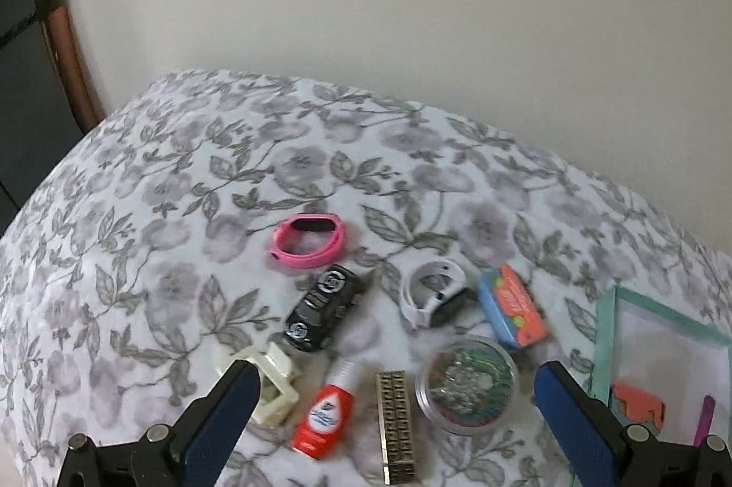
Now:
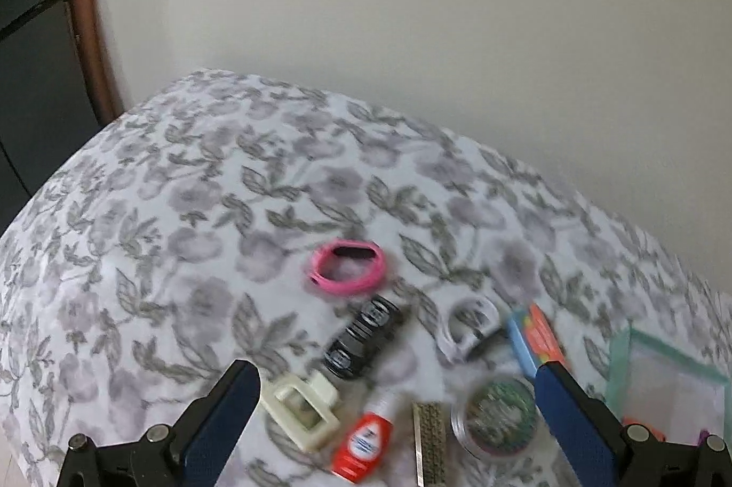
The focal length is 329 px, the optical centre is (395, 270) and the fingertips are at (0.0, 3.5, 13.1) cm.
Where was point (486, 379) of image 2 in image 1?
[453, 344]
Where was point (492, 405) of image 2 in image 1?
[459, 372]
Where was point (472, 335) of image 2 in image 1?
[435, 298]
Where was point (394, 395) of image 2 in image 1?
[355, 365]
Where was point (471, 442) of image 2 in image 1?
[437, 412]
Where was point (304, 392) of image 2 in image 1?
[263, 366]
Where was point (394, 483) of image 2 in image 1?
[359, 458]
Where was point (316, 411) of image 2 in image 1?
[274, 384]
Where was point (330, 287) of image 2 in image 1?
[291, 261]
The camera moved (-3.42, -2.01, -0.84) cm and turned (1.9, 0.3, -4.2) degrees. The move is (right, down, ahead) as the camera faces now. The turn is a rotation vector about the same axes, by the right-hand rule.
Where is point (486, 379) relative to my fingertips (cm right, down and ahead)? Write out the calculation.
In image 1: (453, 344)
Lens distortion: too large to triangulate
Depth ≈ 22.5 cm
Right of the camera ≈ 6.7 cm
Down from the camera ≈ 8.0 cm
Offset = (right, down, depth) - fingertips = (6.7, 8.0, 22.5) - (0.0, 3.5, 13.1) = (6.7, 4.5, 9.4) cm
If I closed now, would that point be between the fingertips? no
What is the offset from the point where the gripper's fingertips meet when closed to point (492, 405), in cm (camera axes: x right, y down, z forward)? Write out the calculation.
In image 1: (459, 372)
Lens distortion: too large to triangulate
Depth ≈ 21.6 cm
Right of the camera ≈ 7.0 cm
Down from the camera ≈ 9.8 cm
Offset = (right, down, depth) - fingertips = (7.0, 9.8, 21.6) - (0.0, 3.5, 13.1) = (7.0, 6.3, 8.5) cm
If I closed now, would that point be between the fingertips? no
